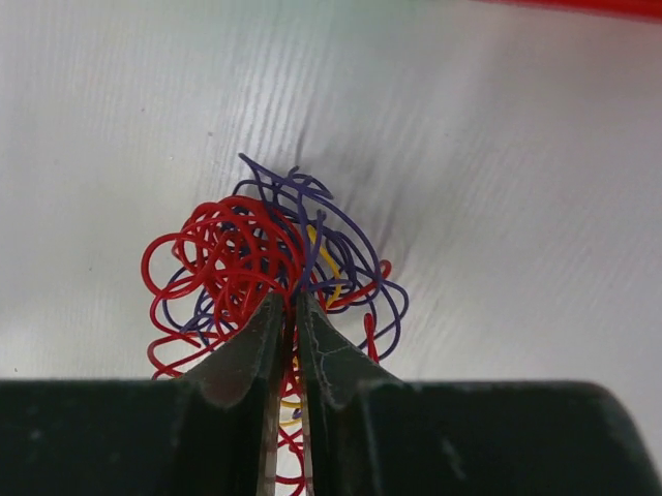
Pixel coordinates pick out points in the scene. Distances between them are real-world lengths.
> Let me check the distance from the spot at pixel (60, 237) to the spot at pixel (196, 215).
Straight line: 99 millimetres.
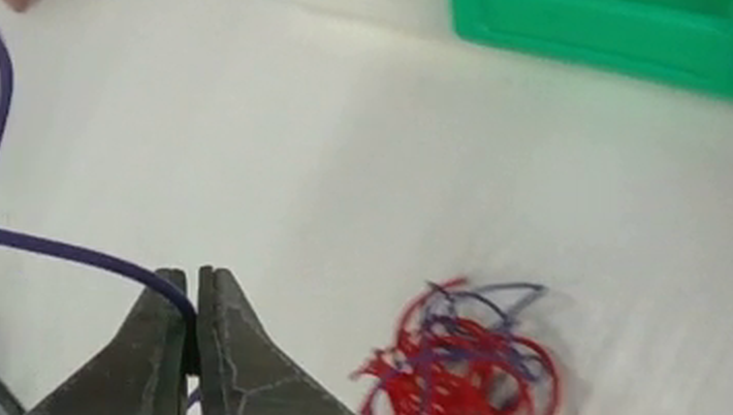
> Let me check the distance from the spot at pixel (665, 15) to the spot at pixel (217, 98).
Straight line: 251 millimetres.
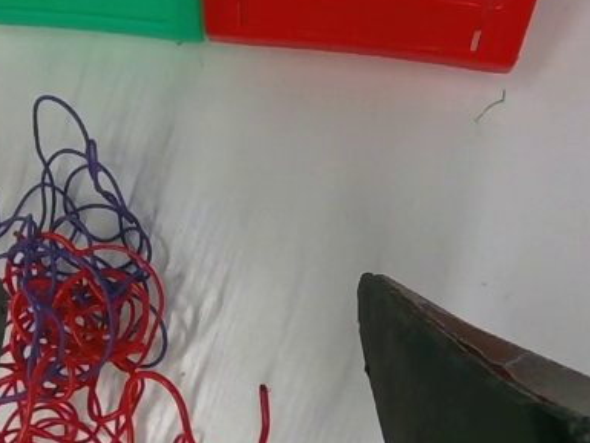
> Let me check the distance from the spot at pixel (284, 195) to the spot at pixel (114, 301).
Straight line: 86 millimetres.
